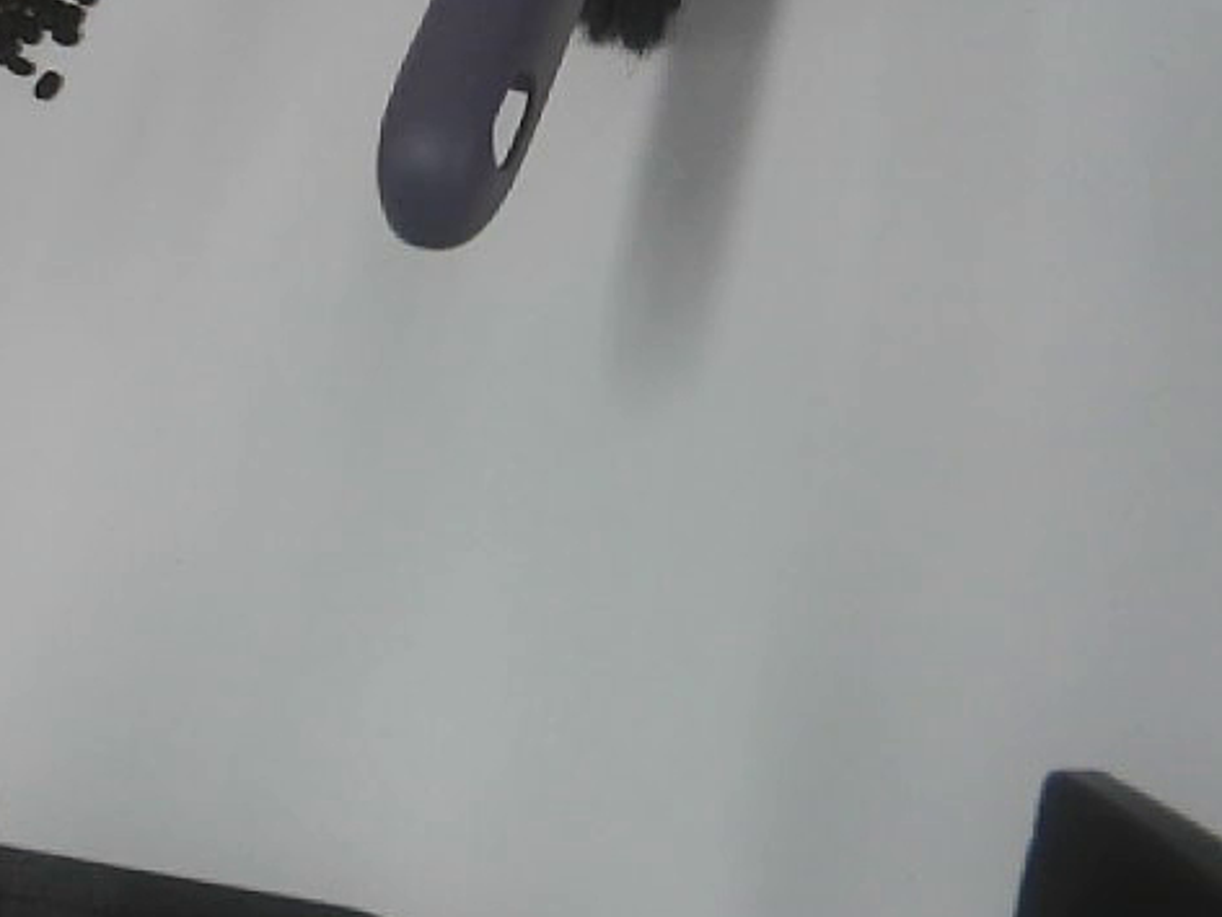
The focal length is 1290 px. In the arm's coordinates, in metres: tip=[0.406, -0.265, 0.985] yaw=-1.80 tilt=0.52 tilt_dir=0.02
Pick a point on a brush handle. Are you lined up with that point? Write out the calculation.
Brush handle: at (469, 110)
Where the gripper would land: (609, 754)
Gap right in the picture ≈ -0.022 m
Gap up in the picture ≈ 0.134 m
Picture right, in the arm's axes = (cos(yaw), sin(yaw)) = (cos(-1.80), sin(-1.80)) = (-0.227, -0.974)
Picture up, in the arm's axes = (-sin(yaw), cos(yaw)) = (0.974, -0.227)
Move = gap right × picture right + gap up × picture up = -0.022 × (-0.227, -0.974) + 0.134 × (0.974, -0.227) = (0.136, -0.009) m
Goal = tip + move = (0.406, -0.265) + (0.136, -0.009) = (0.542, -0.274) m
Length of the move = √(0.136² + (-0.009)²) = 0.136 m
Lined up (within 0.02 m)? 0.136 ≥ 0.02, so no
